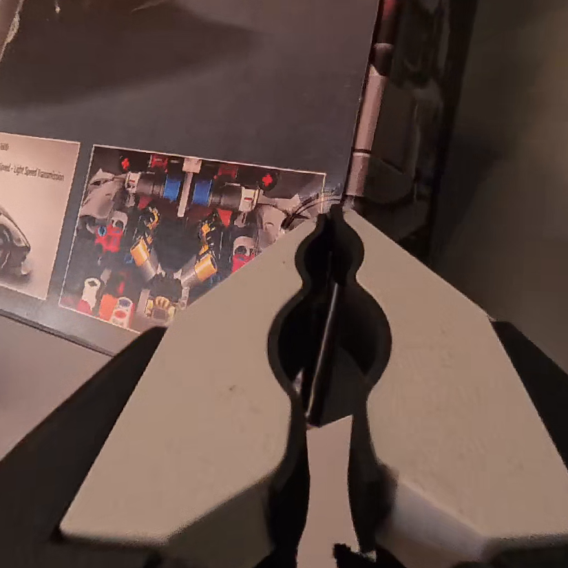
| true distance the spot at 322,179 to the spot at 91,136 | 98 millimetres |
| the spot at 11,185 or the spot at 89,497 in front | The spot at 89,497 |
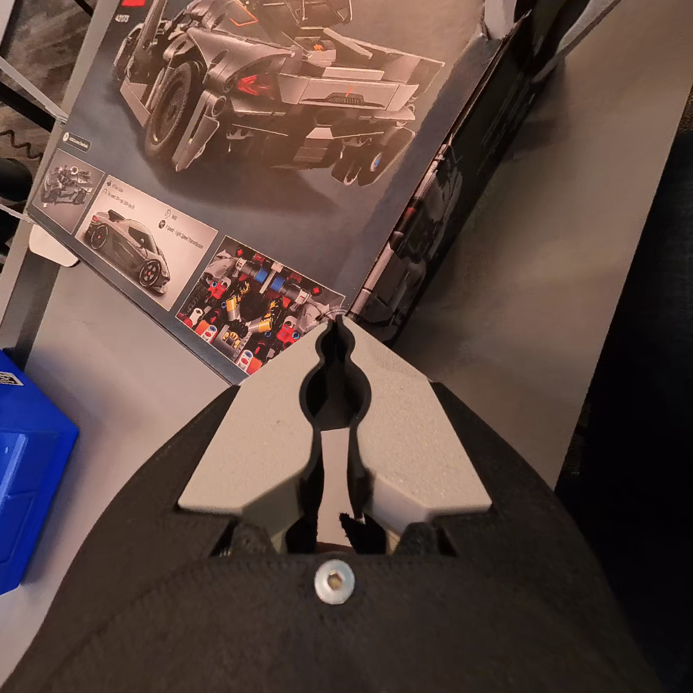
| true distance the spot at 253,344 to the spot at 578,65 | 243 millimetres |
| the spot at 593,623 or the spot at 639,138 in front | The spot at 593,623 |
